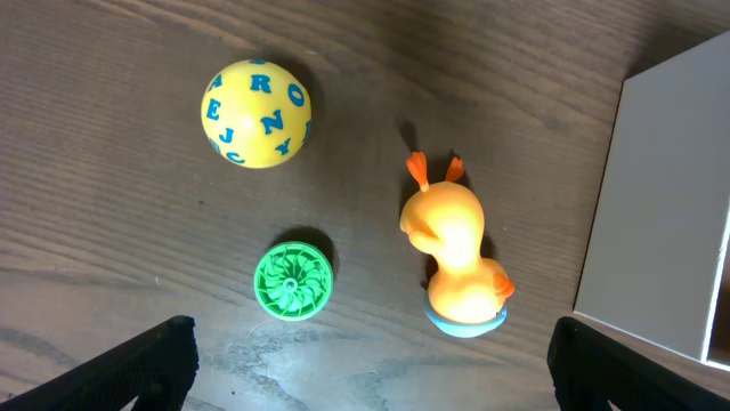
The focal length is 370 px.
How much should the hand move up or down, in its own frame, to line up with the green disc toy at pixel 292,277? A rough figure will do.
down 8 centimetres
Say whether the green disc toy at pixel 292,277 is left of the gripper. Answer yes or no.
yes
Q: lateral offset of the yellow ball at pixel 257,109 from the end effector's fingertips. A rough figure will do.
left 6 centimetres
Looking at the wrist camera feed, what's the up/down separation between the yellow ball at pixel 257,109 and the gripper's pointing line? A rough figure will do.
up 3 centimetres
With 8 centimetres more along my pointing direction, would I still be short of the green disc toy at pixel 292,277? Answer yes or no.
yes
